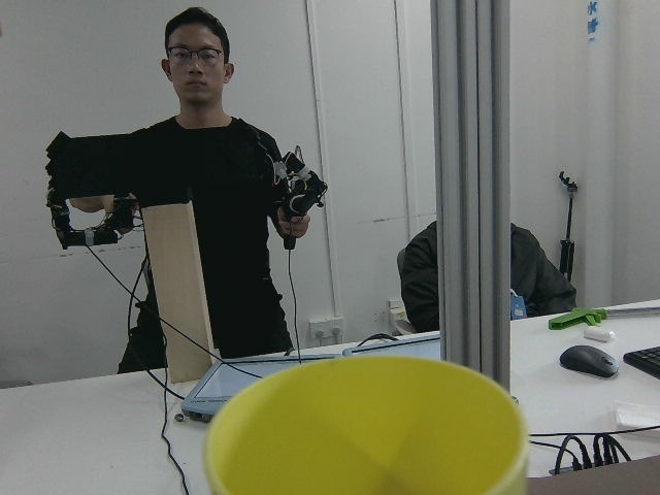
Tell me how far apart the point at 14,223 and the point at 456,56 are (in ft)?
7.572

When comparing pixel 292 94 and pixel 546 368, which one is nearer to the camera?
pixel 546 368

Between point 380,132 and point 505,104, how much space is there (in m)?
1.978

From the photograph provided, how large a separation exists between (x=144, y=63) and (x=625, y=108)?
2.173 metres

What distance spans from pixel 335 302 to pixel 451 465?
7.529ft

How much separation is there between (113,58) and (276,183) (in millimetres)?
1439

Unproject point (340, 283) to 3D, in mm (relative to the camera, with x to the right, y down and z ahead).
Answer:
(53, 168, 2454)

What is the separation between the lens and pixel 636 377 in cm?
91.9

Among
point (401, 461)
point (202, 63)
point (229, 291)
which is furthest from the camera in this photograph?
point (229, 291)

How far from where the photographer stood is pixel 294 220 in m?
1.150

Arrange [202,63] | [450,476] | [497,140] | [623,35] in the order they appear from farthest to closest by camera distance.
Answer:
1. [623,35]
2. [202,63]
3. [497,140]
4. [450,476]

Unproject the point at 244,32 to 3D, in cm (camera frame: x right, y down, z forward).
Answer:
(-38.6, -98.4, 216.6)

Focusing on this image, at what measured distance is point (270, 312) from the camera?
1431mm

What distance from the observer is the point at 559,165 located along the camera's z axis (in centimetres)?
253.2

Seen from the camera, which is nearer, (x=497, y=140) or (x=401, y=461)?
(x=401, y=461)

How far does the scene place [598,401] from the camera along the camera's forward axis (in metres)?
0.850

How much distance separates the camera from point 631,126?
2.153m

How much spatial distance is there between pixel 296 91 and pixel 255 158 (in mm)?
1330

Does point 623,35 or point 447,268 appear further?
point 623,35

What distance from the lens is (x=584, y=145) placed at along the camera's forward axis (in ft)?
7.826

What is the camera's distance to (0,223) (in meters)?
2.133

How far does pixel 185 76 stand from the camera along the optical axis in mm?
1287

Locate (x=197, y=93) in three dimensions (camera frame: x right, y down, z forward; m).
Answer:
(-0.365, -0.430, 1.315)
